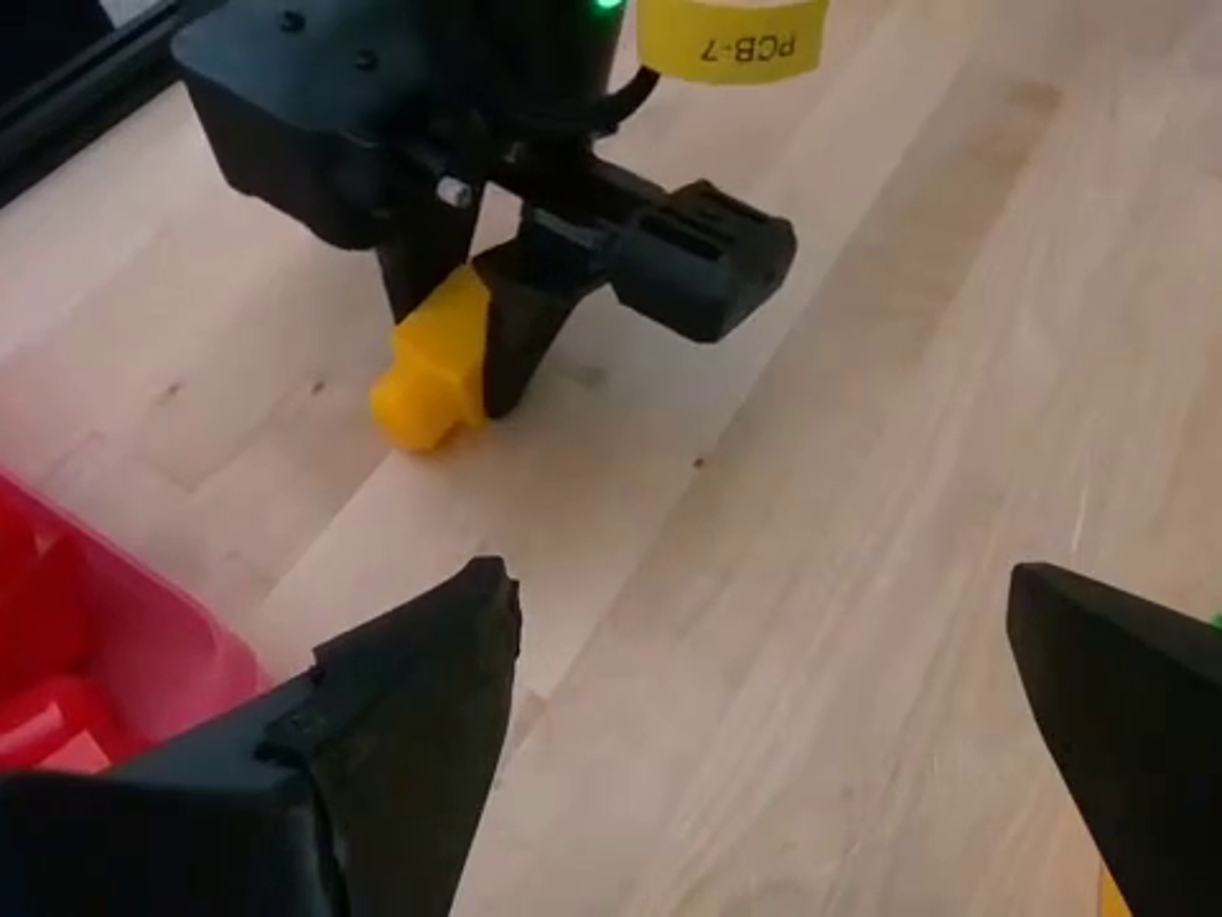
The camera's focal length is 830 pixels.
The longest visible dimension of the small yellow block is 5.3 cm.
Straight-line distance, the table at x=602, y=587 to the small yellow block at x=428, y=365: 9.0 cm.
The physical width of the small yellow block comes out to 3.0 cm.
